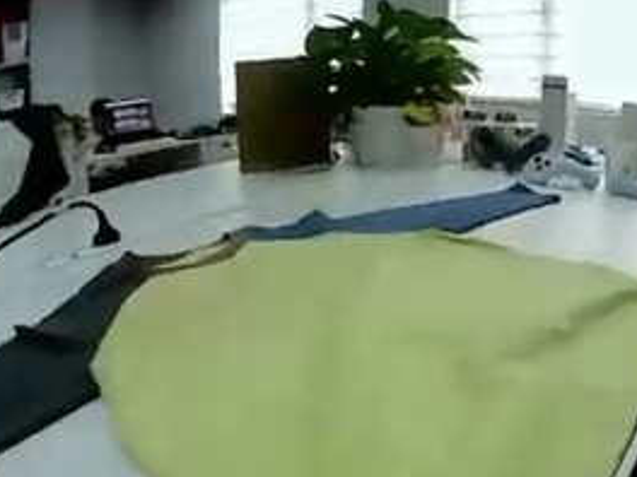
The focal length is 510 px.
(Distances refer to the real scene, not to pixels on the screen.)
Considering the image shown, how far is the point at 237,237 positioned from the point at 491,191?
41.7 cm

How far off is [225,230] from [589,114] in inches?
85.56

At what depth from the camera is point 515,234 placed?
0.505 metres

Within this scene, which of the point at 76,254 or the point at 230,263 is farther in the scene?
the point at 76,254

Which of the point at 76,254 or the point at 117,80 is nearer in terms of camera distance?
the point at 76,254

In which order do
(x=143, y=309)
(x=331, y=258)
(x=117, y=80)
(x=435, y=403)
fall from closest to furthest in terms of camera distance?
(x=435, y=403) < (x=143, y=309) < (x=331, y=258) < (x=117, y=80)

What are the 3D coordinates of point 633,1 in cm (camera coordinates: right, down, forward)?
(138.8, -122.1, 188.8)

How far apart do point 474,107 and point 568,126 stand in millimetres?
1586

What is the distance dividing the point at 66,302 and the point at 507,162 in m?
0.842

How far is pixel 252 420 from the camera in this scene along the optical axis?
221 millimetres

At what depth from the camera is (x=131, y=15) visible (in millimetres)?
4999

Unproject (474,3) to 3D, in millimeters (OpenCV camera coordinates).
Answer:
(787, -1345, 2525)

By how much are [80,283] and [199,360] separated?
246 millimetres

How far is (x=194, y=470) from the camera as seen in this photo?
189mm

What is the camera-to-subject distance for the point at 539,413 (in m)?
0.204

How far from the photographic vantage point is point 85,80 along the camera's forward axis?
470.8 centimetres

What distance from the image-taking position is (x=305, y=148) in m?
1.141

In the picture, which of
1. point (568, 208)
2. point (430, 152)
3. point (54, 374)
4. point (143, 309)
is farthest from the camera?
point (430, 152)

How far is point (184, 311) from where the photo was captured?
1.157 ft

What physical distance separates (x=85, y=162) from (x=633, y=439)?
320.9 cm

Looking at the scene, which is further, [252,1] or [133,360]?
[252,1]

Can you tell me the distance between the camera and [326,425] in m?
0.213

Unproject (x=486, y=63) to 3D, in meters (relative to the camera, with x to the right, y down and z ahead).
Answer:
(0.860, -0.984, 2.553)
